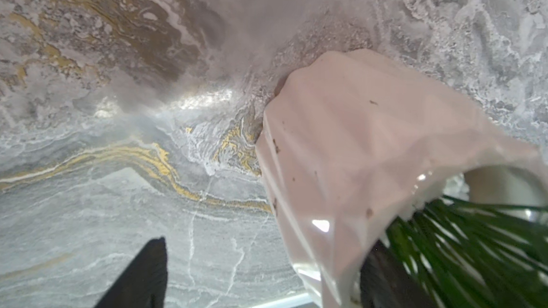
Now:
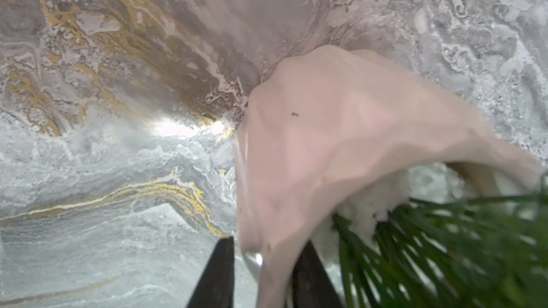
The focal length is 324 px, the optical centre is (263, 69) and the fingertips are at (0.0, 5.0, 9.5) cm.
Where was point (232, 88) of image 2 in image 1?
[195, 40]
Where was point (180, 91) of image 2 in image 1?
[137, 44]
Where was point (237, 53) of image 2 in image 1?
[200, 2]
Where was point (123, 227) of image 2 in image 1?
[81, 196]
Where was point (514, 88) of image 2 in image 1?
[466, 34]
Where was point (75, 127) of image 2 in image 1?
[15, 89]
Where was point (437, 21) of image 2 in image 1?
out of view
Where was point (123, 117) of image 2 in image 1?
[73, 76]
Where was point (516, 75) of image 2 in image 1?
[469, 22]
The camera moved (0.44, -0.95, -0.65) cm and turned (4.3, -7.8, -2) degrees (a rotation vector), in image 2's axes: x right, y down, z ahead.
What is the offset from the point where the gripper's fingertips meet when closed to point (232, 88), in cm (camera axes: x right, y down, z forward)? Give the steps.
Same point in image 1: (195, 40)
Lens distortion: small, but non-square pixels can throw off triangulation
Depth ≈ 14.5 cm
Right of the camera = (x − centre x) × depth ÷ focal length = (232 − 263) × 14.5 ÷ 324 = -1.4 cm
Down from the camera = (y − centre y) × depth ÷ focal length = (88 − 69) × 14.5 ÷ 324 = 0.9 cm
Offset = (right, down, depth) − fingertips = (-1.4, 0.9, 14.5) − (0.0, 5.0, 9.5) = (-1.4, -4.1, 5.0) cm
Between the fingers? no
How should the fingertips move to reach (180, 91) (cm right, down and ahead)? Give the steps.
Same point in image 1: (137, 44)
Lens distortion: small, but non-square pixels can throw off triangulation
Depth ≈ 14.2 cm
Right of the camera = (x − centre x) × depth ÷ focal length = (180 − 263) × 14.2 ÷ 324 = -3.6 cm
Down from the camera = (y − centre y) × depth ÷ focal length = (91 − 69) × 14.2 ÷ 324 = 1.0 cm
Offset = (right, down, depth) − fingertips = (-3.6, 1.0, 14.2) − (0.0, 5.0, 9.5) = (-3.6, -4.0, 4.7) cm
Between the fingers? no
